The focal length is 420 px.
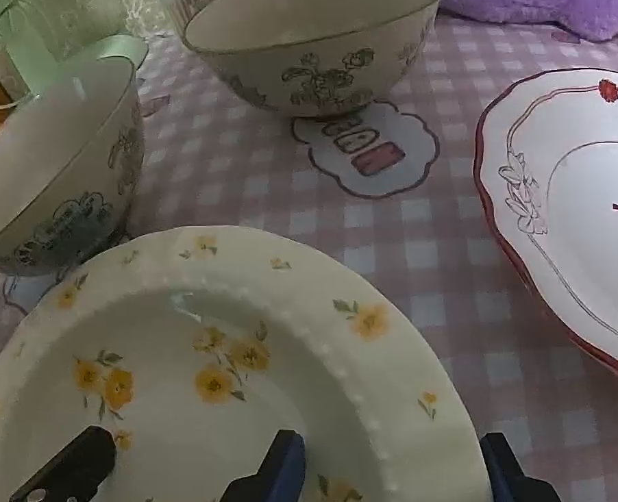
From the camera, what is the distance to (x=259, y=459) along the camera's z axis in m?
0.118

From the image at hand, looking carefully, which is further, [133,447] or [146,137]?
[146,137]

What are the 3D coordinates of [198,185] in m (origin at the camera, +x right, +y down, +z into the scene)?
(-0.058, -0.035, 0.215)

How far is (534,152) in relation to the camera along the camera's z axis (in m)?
0.153

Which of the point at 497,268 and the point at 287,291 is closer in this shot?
the point at 287,291

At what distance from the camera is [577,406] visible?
0.112m

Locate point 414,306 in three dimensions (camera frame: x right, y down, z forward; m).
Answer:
(0.038, 0.020, 0.148)

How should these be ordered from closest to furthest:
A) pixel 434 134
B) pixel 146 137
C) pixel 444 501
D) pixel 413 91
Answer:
pixel 444 501 → pixel 434 134 → pixel 413 91 → pixel 146 137

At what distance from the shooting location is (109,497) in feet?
0.402

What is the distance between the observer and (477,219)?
6.44 inches

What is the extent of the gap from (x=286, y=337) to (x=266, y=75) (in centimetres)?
10.7

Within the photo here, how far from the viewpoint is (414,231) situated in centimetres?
16.7

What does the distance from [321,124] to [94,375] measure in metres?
0.162

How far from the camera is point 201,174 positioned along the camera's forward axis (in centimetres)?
22.0

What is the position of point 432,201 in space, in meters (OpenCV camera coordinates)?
(0.051, -0.022, 0.174)

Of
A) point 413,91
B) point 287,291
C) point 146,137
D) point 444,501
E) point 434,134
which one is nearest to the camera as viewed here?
point 444,501

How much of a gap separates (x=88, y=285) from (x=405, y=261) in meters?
0.126

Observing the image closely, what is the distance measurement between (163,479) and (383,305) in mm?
95

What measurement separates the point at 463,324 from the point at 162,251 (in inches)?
4.41

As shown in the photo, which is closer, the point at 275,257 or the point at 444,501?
the point at 444,501

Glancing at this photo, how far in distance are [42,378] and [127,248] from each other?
0.063 m

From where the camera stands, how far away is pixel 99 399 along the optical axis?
144 millimetres

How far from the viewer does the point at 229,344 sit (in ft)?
0.446
